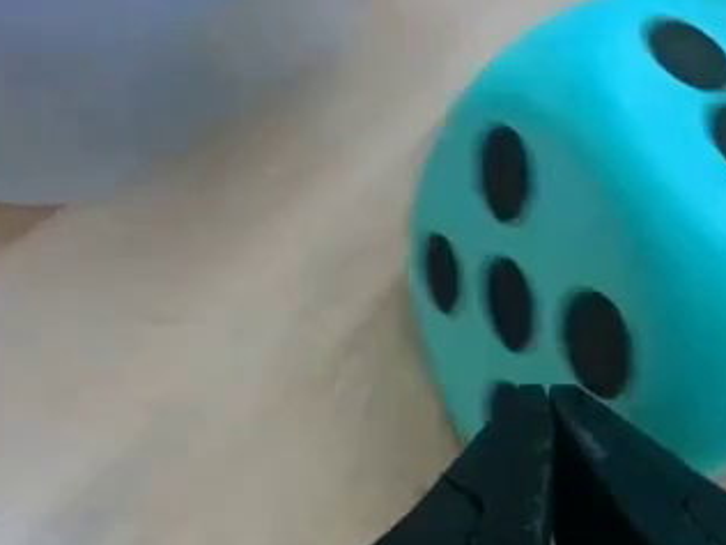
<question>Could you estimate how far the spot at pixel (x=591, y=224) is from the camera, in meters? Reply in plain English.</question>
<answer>The spot at pixel (x=591, y=224) has a depth from the camera of 0.106 meters.</answer>
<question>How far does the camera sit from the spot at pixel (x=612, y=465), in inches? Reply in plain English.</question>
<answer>From where the picture was taken, the spot at pixel (x=612, y=465) is about 2.9 inches away.</answer>
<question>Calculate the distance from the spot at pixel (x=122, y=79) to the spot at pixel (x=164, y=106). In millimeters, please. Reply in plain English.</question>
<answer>The segment joining the spot at pixel (x=122, y=79) and the spot at pixel (x=164, y=106) has a length of 23 millimeters.</answer>
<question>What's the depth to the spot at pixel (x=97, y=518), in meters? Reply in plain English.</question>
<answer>Relative to the camera, the spot at pixel (x=97, y=518) sits at a depth of 0.136 meters.</answer>
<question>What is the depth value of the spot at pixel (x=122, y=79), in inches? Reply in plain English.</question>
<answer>The camera is separated from the spot at pixel (x=122, y=79) by 6.1 inches.</answer>
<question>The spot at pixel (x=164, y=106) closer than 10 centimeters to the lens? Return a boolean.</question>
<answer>False</answer>
